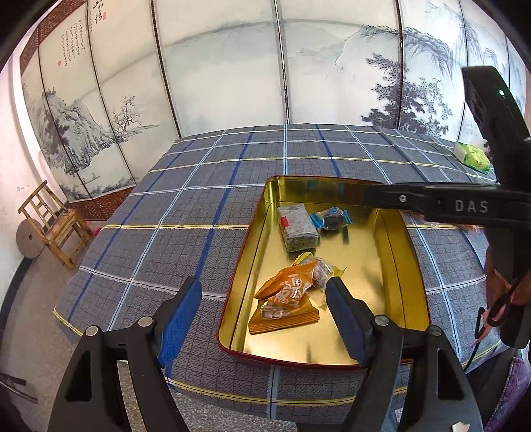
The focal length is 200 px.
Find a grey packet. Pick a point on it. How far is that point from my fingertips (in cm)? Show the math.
Where the fingertips would meet: pixel (263, 279), depth ≈ 13.1 cm
Grey packet: pixel (296, 229), depth ≈ 23.6 cm
Forward = object depth - fingertip depth = 23.6 - 13.1 = 10.5 cm
Right of the fingertips ≈ 3.8 cm
Down from the fingertips ≈ -3.1 cm
Total distance = √(forward² + right² + down²) = √(10.5² + 3.8² + (-3.1)²) = 11.6 cm
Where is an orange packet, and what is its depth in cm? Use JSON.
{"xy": [285, 294], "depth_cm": 17.1}
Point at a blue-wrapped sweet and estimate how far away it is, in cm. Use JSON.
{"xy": [332, 219], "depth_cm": 25.3}
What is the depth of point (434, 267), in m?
0.197
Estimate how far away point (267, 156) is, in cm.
45.0
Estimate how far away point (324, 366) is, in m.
0.110
